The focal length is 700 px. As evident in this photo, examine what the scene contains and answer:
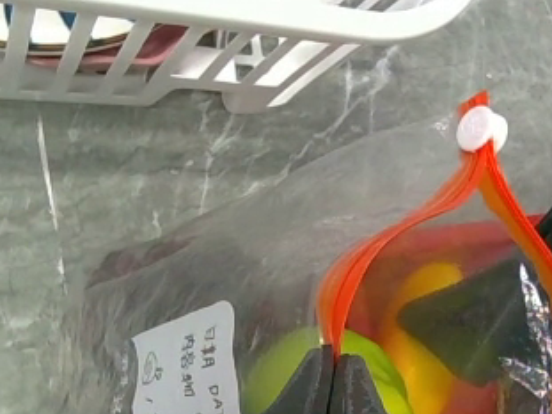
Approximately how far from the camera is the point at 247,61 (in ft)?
1.442

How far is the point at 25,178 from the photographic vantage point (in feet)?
1.264

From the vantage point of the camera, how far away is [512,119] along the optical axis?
54.5cm

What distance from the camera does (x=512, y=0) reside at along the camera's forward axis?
0.582 metres

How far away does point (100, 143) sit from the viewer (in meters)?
0.407

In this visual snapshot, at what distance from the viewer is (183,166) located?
0.423m

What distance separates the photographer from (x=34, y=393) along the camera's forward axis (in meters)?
0.356

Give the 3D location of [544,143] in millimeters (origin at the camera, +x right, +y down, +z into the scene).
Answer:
(219, -53, 554)

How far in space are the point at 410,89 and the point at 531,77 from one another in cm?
12.9

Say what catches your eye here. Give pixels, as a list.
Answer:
- bag (192, 281)

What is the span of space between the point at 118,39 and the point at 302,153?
0.506ft

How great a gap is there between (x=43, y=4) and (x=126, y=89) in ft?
0.402

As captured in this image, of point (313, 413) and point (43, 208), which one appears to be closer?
point (313, 413)

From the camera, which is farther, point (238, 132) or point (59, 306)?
point (238, 132)

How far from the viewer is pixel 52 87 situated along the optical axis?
368mm

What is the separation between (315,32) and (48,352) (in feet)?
0.687

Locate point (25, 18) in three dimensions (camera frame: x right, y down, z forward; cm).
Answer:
(-9.3, -7.0, 28.5)
